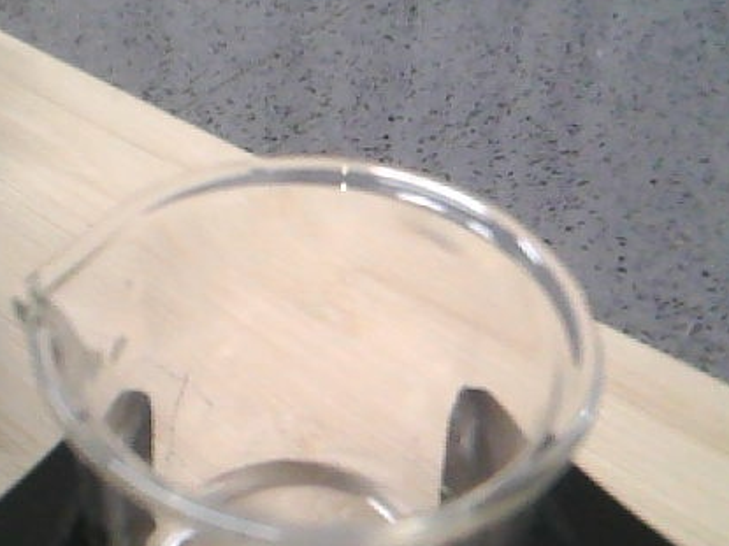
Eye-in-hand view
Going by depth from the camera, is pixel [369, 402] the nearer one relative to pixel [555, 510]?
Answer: no
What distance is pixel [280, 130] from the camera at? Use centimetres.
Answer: 26.7
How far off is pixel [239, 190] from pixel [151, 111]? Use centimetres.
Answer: 5.0
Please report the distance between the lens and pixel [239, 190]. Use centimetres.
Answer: 20.9
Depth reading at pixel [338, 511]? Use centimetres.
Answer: 15.3
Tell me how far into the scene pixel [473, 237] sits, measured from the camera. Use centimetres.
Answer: 21.2
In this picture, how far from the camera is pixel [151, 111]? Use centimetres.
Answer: 24.0
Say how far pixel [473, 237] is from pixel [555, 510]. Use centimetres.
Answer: 12.9
